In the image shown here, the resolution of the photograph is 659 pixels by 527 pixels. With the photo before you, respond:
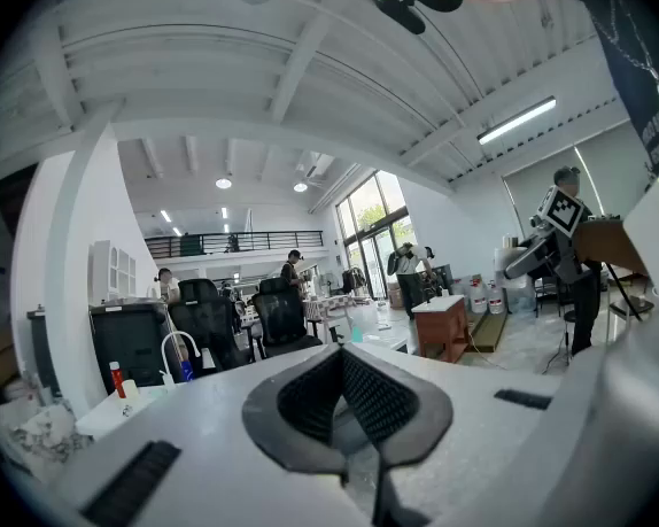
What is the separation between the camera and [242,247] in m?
6.817

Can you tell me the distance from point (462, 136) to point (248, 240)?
7.499m

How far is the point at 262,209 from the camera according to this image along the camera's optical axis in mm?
7321

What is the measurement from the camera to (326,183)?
677.8 cm

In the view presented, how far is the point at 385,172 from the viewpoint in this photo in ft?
17.398

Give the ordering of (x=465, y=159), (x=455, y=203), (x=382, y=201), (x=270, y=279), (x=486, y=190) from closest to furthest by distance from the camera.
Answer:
(x=270, y=279) < (x=465, y=159) < (x=486, y=190) < (x=455, y=203) < (x=382, y=201)

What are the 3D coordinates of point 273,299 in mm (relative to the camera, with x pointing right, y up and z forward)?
(-628, -402, 1896)

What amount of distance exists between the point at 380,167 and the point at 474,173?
264.1 centimetres

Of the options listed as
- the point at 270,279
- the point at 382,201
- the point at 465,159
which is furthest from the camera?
the point at 382,201

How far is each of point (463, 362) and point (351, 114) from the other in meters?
3.072

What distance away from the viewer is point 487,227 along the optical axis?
9.354 ft

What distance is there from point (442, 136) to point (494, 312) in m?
3.061

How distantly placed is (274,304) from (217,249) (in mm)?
5954

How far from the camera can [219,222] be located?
699.6 cm

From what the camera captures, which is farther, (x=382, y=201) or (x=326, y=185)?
(x=326, y=185)

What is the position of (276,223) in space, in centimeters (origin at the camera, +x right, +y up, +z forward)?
(-240.1, 179.9, 750.8)

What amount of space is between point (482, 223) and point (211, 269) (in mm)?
8716

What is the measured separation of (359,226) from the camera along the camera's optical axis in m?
6.688

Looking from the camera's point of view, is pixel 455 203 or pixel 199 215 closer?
pixel 455 203

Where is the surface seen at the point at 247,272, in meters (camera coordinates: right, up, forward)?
(-3.701, -0.423, 7.443)

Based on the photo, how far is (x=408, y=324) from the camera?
2948 millimetres

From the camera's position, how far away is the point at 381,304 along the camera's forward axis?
4.949m

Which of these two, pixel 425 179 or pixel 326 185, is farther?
pixel 326 185
